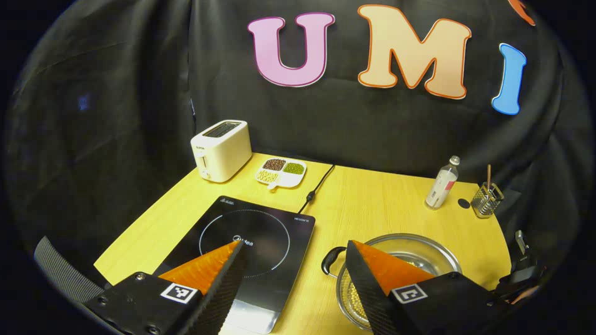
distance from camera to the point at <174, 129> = 719 mm
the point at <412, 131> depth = 528 mm
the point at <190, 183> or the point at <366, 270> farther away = the point at <190, 183>
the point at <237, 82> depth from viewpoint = 625 mm
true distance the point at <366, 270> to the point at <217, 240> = 348 mm
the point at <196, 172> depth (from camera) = 663 mm
